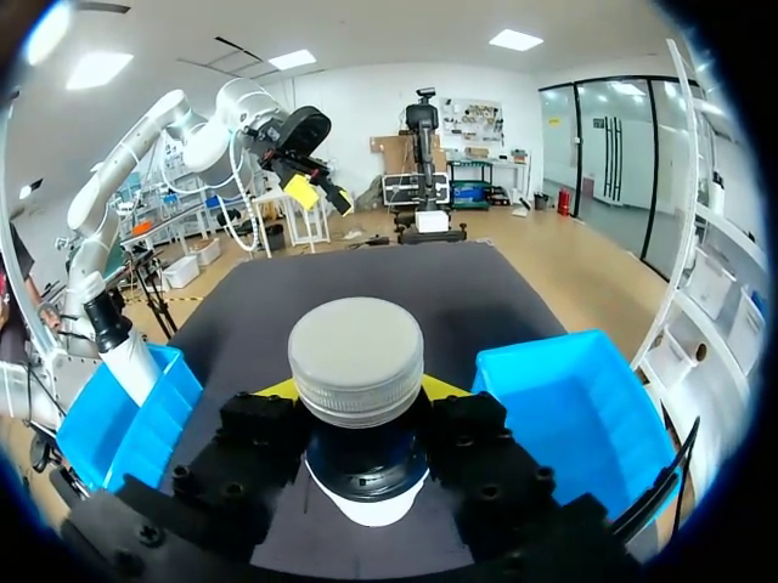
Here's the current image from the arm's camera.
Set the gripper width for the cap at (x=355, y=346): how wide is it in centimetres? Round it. 4 centimetres
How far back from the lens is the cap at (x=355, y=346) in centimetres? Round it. 8 centimetres
